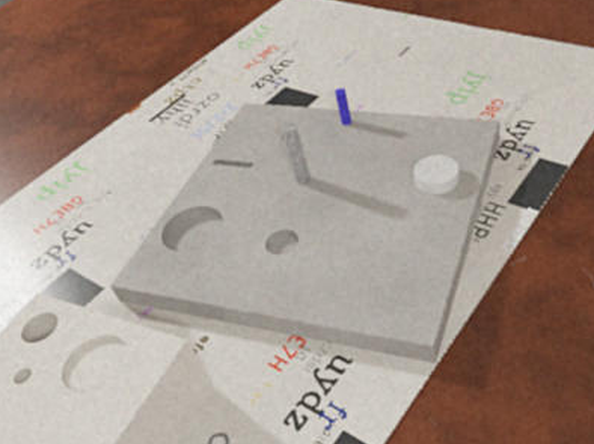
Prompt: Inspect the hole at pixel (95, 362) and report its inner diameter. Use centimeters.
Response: roughly 3.1 cm

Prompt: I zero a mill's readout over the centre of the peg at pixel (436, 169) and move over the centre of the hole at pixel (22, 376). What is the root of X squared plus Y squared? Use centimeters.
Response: roughly 24.5 cm

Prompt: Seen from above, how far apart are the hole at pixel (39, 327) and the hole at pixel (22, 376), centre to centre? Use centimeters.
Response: roughly 2.8 cm

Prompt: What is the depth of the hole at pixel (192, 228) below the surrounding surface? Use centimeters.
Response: roughly 0.7 cm

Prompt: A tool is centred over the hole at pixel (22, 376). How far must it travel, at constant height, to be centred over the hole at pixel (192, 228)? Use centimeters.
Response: roughly 12.8 cm

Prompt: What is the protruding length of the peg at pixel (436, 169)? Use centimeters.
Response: roughly 0.8 cm

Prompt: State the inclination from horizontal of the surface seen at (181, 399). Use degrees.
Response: roughly 90 deg

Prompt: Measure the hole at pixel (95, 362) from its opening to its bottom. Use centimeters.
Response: roughly 0.3 cm

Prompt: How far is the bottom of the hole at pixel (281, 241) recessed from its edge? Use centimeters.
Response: roughly 0.6 cm

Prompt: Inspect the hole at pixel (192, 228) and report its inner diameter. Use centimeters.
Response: roughly 3.9 cm

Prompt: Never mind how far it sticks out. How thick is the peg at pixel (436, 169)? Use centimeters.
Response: roughly 2.7 cm

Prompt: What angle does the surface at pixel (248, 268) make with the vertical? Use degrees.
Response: roughly 90 deg

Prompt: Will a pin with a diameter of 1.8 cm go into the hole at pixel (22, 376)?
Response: no

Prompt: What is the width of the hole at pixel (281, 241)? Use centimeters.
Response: roughly 2.0 cm

